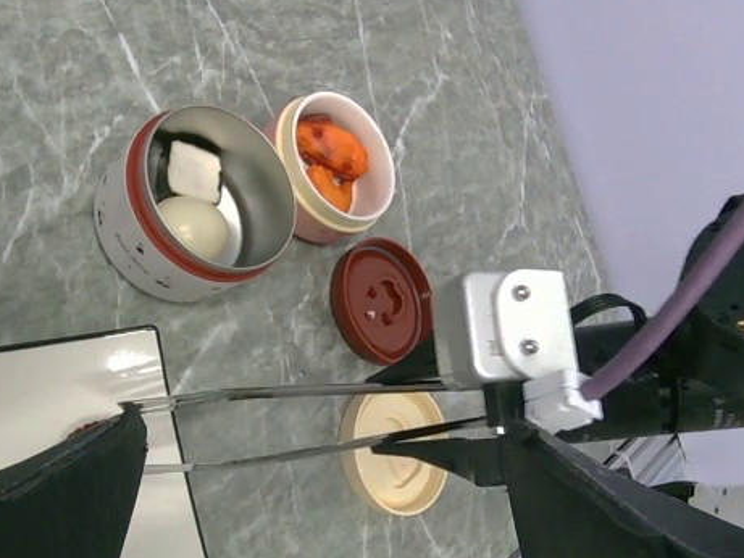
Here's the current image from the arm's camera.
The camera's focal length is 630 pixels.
- I want to know the distance between the gripper fingertips and the glossy red lid @ [380, 295]. Tell me briefly.
- Looks like 43.6 centimeters.
